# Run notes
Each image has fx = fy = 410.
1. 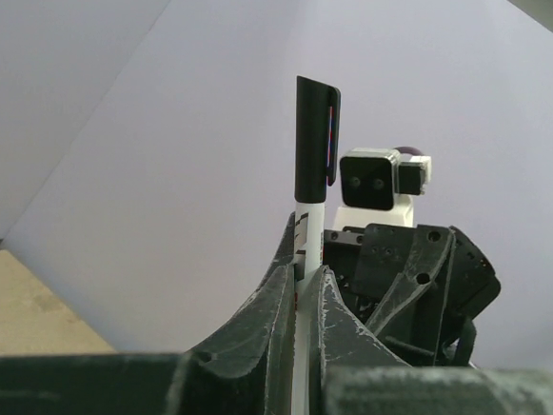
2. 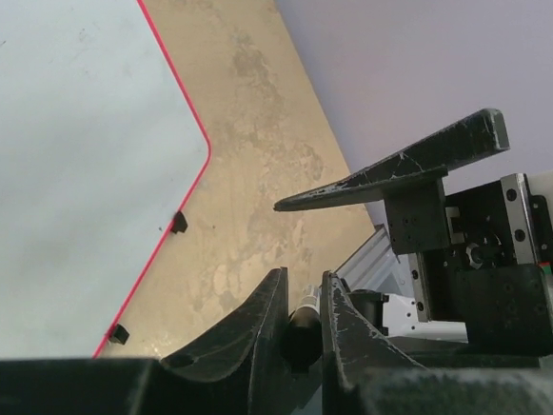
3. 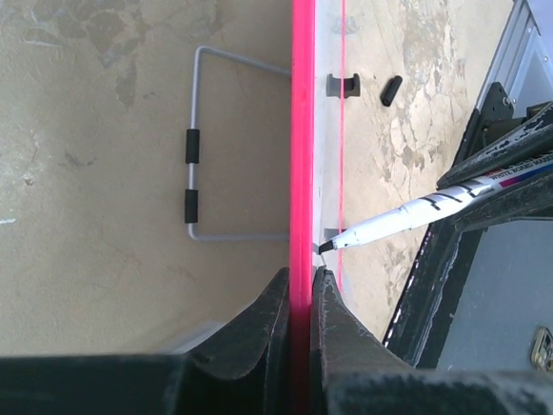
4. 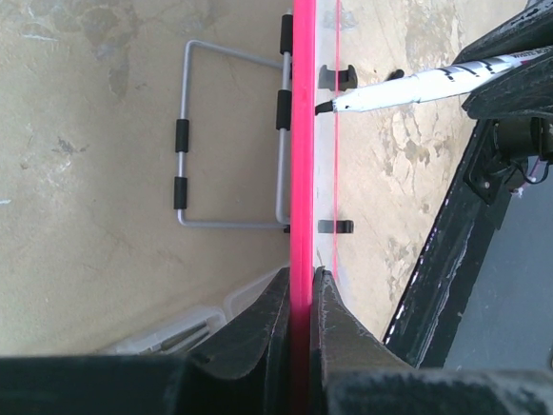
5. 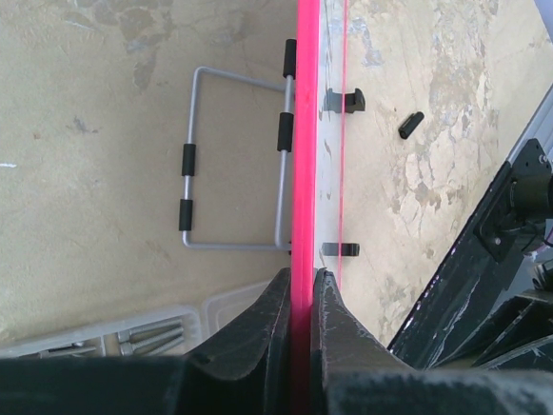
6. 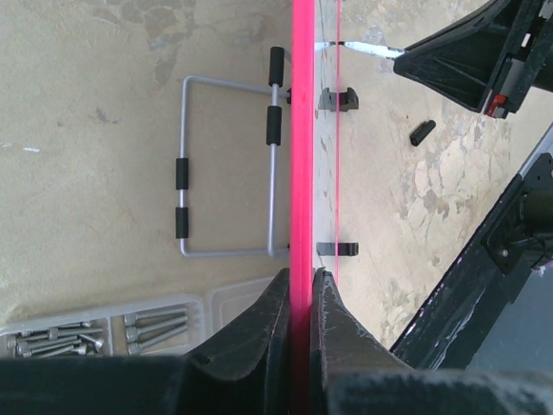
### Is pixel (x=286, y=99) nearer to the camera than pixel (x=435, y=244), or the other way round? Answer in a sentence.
Between pixel (x=286, y=99) and pixel (x=435, y=244), the nearer to the camera turns out to be pixel (x=286, y=99).

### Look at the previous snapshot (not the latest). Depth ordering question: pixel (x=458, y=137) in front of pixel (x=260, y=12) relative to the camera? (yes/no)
No

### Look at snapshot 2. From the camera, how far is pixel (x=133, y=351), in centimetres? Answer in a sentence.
Measured from the camera, pixel (x=133, y=351) is 49.8cm away.

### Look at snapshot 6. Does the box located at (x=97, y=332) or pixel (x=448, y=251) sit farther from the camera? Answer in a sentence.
Of the box located at (x=97, y=332) and pixel (x=448, y=251), the camera is farther from pixel (x=448, y=251).

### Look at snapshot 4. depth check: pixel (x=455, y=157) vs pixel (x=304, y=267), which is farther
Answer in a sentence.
Comparing pixel (x=304, y=267) and pixel (x=455, y=157), the more distant object is pixel (x=455, y=157).

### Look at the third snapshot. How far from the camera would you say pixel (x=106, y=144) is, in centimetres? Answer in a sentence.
The camera sees pixel (x=106, y=144) at a depth of 30.0cm.

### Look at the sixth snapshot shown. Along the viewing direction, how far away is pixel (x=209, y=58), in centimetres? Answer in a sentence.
The estimated depth of pixel (x=209, y=58) from the camera is 36.9cm.

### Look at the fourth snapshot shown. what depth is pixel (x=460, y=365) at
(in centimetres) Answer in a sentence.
Pixel (x=460, y=365) lies at roughly 52.8cm from the camera.

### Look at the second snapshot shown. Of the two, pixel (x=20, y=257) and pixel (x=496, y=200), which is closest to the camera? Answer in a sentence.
Between pixel (x=496, y=200) and pixel (x=20, y=257), the nearer to the camera turns out to be pixel (x=496, y=200).

